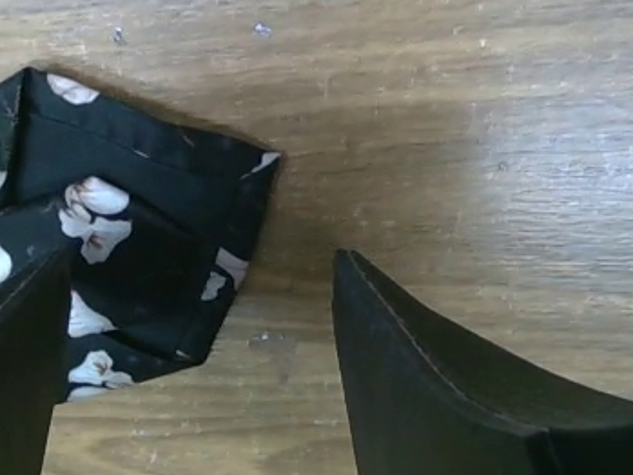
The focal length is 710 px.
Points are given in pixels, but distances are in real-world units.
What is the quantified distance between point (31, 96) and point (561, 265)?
0.379ft

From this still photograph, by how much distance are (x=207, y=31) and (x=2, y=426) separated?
8.2cm

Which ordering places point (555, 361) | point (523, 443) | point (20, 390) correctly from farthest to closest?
1. point (555, 361)
2. point (20, 390)
3. point (523, 443)

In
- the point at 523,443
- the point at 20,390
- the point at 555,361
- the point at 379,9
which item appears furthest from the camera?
the point at 555,361

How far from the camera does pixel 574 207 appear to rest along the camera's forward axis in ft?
0.482

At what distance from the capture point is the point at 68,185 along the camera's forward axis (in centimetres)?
15.0

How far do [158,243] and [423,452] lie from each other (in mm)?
83

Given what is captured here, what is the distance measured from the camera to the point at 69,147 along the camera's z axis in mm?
147

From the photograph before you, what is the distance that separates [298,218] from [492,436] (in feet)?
0.305

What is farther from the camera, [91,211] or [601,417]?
[91,211]

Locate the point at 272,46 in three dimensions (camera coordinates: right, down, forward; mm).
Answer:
(-9, -38, 138)

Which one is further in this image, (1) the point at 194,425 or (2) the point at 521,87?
(1) the point at 194,425

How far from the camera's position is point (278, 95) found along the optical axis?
14.2cm

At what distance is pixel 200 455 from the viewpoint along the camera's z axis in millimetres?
182

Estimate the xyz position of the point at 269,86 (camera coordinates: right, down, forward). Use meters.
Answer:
(-0.010, -0.031, 0.142)

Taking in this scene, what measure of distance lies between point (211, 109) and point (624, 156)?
0.265 feet

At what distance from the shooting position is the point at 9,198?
0.498 ft

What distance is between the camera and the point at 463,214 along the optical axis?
150 mm

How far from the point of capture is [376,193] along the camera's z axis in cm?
14.9

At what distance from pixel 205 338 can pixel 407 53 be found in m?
0.077

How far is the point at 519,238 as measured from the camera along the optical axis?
0.150 meters

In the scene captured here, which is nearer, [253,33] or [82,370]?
[253,33]

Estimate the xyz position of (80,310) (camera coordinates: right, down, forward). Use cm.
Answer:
(-5.3, 1.7, 15.6)
